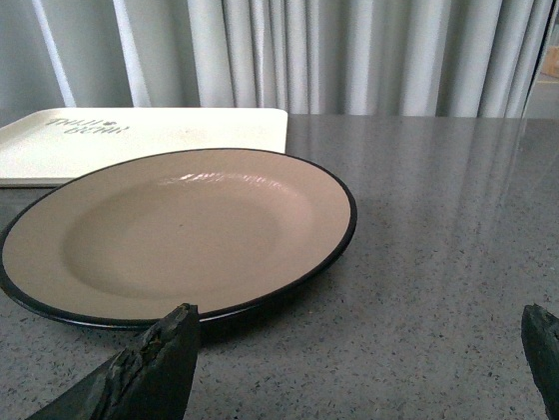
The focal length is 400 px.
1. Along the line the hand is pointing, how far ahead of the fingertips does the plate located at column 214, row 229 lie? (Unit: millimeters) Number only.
192
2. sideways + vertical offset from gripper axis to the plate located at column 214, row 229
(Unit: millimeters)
91 left / 88 down
